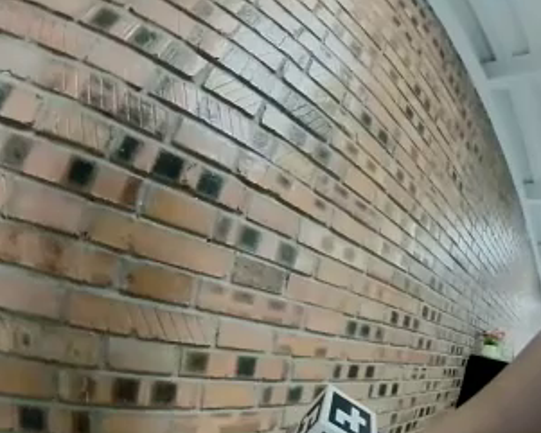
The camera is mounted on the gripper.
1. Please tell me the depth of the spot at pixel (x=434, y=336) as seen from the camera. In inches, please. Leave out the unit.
35.3
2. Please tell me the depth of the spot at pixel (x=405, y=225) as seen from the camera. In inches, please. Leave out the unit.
32.2
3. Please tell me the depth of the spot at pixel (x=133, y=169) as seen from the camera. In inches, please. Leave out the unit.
18.0
